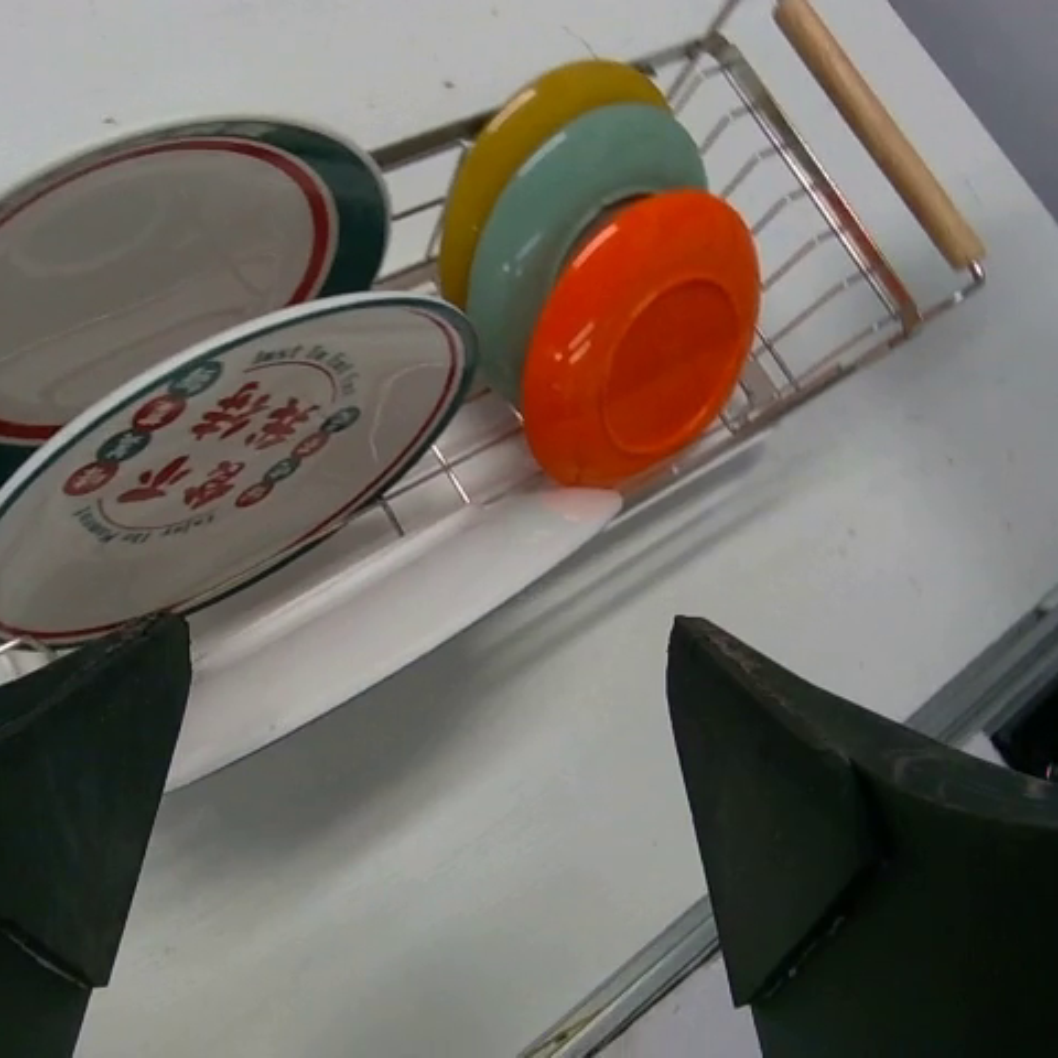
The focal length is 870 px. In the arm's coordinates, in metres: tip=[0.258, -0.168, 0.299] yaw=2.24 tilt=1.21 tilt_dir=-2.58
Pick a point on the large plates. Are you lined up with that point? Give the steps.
Large plates: at (219, 455)
Where the gripper would land if lowered vertically: (289, 749)
Error right in the image ≈ -0.041 m
Error up in the image ≈ 0.091 m
Image right, in the arm's axes = (cos(yaw), sin(yaw)) = (cos(2.24), sin(2.24)) = (-0.620, 0.784)
Image up, in the arm's axes = (-sin(yaw), cos(yaw)) = (-0.784, -0.620)
Move = error right × image right + error up × image up = -0.041 × (-0.620, 0.784) + 0.091 × (-0.784, -0.620) = (-0.046, -0.089) m
New position = tip + move = (0.258, -0.168) + (-0.046, -0.089) = (0.212, -0.257) m
Length of the move = √((-0.046)² + (-0.089)²) = 0.100 m
Lined up (within 0.02 m)? 0.100 ≥ 0.02, so no
